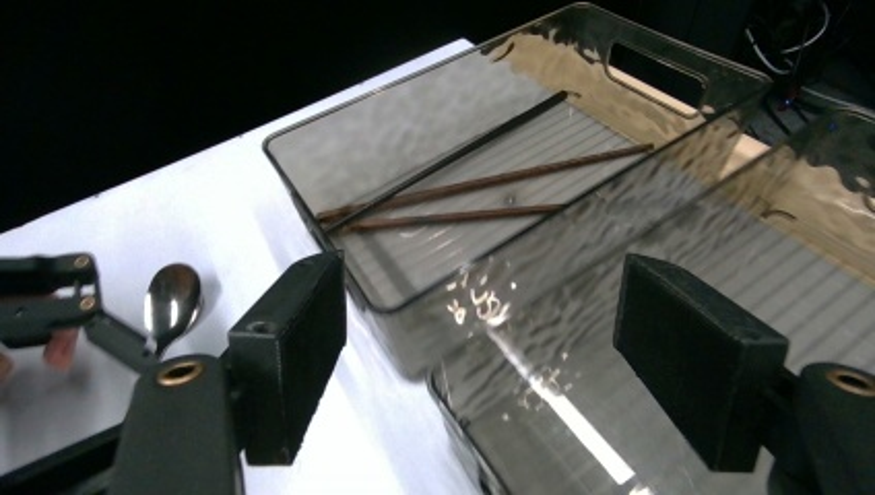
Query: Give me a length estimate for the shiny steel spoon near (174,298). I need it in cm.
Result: That's around 4.7 centimetres.
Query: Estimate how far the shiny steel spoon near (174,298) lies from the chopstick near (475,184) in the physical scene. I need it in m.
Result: Looks like 0.210 metres.
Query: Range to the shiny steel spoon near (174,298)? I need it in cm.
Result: Looks like 27.2 centimetres.
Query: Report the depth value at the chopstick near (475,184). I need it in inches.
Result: I'd say 12.7 inches.
